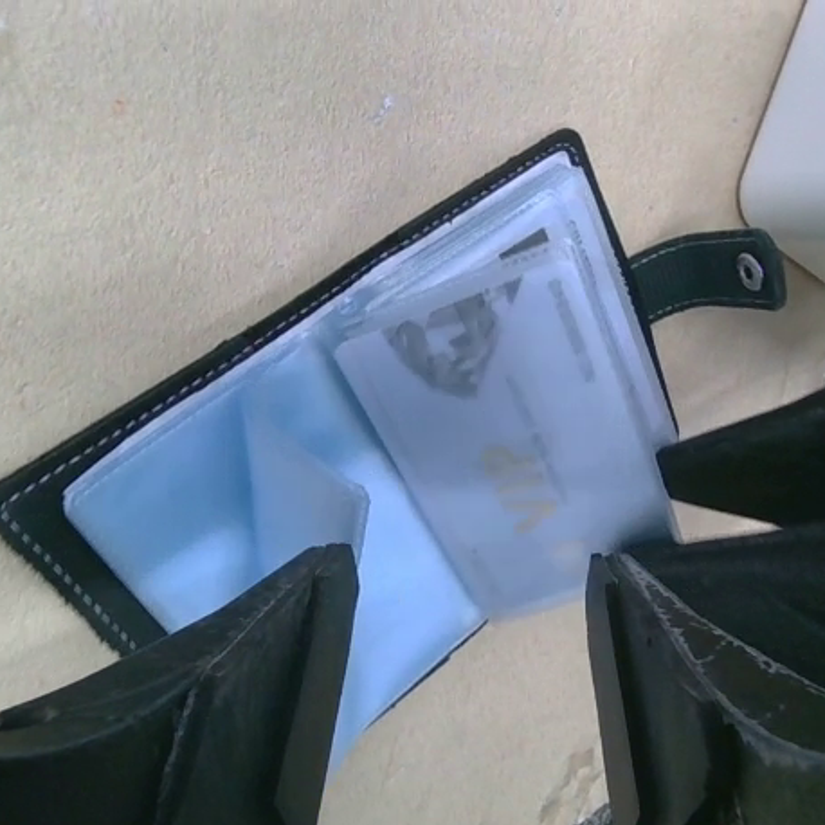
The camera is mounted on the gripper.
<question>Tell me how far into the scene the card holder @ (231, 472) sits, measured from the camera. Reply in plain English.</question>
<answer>It's 6.4 inches away.</answer>
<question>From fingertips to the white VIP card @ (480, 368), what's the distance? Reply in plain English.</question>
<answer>approx 1.8 inches</answer>
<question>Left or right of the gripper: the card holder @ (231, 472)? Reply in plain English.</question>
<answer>Easy: left.</answer>
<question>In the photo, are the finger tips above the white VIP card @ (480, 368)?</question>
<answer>No.</answer>
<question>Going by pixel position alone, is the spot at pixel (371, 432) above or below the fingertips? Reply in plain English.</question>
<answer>The spot at pixel (371, 432) appears above the fingertips in the picture.</answer>
